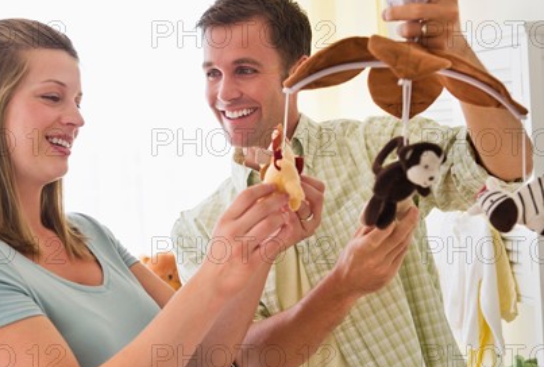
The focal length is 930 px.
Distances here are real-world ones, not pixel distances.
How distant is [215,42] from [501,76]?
3.03ft

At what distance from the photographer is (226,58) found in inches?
63.2

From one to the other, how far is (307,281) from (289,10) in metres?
0.48

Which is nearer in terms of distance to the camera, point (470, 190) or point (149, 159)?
point (470, 190)

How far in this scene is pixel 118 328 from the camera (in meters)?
1.30

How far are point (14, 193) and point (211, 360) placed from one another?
1.41 feet

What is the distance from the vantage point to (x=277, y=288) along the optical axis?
5.26 ft

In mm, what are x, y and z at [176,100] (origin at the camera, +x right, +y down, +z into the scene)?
(-346, -300, 3363)

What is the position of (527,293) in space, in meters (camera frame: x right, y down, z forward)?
(0.62, 0.27, 2.24)

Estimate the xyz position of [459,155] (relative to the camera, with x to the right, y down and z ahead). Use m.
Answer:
(0.28, -0.04, 1.41)

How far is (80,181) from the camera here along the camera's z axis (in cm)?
328

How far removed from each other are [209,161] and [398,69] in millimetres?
2495

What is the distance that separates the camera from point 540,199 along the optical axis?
1.07 m

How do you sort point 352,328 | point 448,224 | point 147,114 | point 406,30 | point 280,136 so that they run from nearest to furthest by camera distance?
point 406,30 < point 280,136 < point 352,328 < point 448,224 < point 147,114

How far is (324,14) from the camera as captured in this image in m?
3.38

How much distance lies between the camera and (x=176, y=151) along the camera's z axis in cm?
338

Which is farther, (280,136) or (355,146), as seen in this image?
(355,146)

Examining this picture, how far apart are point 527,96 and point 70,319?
1.29 m

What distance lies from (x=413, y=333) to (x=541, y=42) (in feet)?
3.01

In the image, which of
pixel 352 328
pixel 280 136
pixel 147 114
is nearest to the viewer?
pixel 280 136

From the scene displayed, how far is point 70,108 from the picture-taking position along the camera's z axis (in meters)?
1.32

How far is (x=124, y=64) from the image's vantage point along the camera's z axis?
331 cm

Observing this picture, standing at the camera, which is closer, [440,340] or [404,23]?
[404,23]
